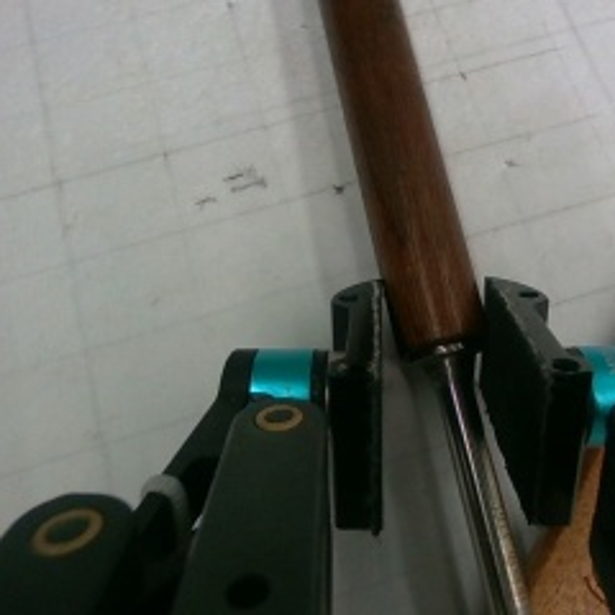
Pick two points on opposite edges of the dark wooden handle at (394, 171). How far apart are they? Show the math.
Real size ≈ 1.5 cm
Edge pixels: (359, 181), (441, 160)
Size in pixels = √((441 − 359)² + (181 − 160)²) = 85 px
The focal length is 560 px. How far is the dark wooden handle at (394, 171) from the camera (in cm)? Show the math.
Depth = focal length × real size ÷ size in pixels = 560 × 1.5 ÷ 85 = 9.9 cm
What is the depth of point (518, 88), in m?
0.129
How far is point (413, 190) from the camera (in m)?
0.093
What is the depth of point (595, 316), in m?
0.115
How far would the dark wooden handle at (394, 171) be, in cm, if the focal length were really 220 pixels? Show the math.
Depth = focal length × real size ÷ size in pixels = 220 × 1.5 ÷ 85 = 3.9 cm
